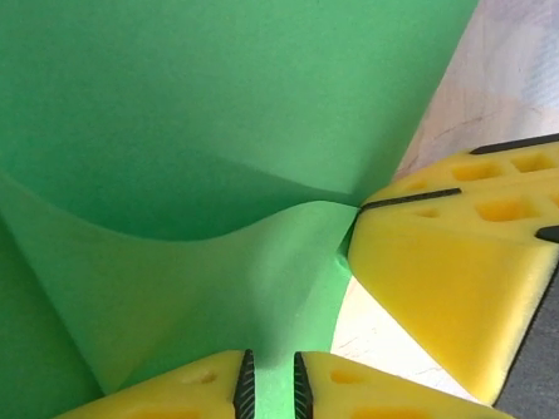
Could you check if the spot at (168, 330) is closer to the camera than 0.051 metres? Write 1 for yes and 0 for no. 0
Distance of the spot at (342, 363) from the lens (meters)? 0.083
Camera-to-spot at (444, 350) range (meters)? 0.095
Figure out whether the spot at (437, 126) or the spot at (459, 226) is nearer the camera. spot at (459, 226)
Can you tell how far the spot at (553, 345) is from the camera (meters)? 0.086
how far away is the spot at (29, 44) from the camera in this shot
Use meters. 0.048
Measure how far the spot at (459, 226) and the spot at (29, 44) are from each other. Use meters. 0.074
